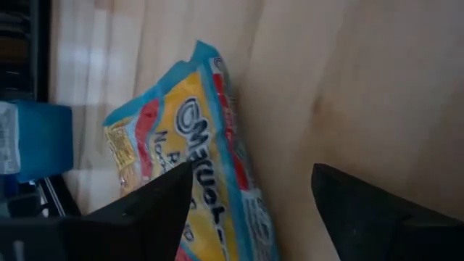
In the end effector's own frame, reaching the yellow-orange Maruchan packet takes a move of 44 mm left, 15 mm up and 23 mm forward.
